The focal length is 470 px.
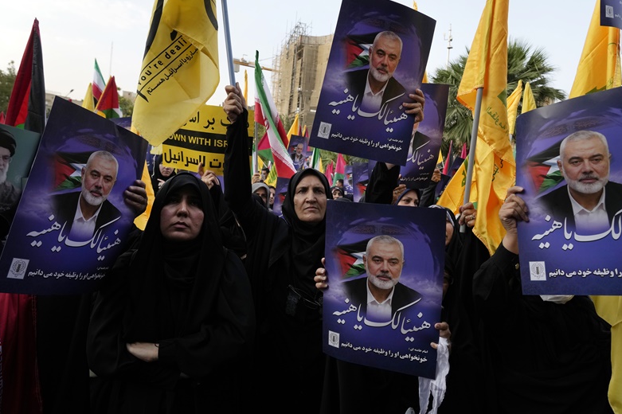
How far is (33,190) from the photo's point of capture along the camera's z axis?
1672mm

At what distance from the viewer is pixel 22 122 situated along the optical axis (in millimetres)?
2996

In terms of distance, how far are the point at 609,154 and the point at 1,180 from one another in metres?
2.58

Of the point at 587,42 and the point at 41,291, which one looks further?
the point at 587,42

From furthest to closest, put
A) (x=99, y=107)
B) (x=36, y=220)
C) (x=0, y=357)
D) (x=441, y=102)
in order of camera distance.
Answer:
(x=99, y=107) > (x=441, y=102) > (x=0, y=357) > (x=36, y=220)

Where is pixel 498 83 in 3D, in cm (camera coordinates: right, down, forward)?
(117, -77, 290)

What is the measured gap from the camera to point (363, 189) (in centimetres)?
624

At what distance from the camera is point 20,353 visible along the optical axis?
6.91 feet

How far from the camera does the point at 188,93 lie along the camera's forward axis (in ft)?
8.88

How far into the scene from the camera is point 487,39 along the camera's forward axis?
115 inches

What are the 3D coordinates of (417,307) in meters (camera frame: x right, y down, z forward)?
(0.44, 0.42, 1.93)

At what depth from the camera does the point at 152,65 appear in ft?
8.74

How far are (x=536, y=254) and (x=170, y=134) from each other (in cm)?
194

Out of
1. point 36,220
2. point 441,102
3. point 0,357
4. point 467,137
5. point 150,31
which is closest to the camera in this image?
point 36,220

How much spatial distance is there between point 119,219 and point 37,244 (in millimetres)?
360

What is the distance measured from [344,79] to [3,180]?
5.62ft

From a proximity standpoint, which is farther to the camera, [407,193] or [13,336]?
[407,193]

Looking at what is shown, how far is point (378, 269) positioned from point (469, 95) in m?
1.72

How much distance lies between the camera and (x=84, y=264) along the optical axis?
74.2 inches

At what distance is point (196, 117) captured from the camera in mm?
3614

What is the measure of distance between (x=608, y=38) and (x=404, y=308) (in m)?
2.11

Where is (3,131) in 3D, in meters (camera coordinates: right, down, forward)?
(-1.44, -0.35, 2.19)
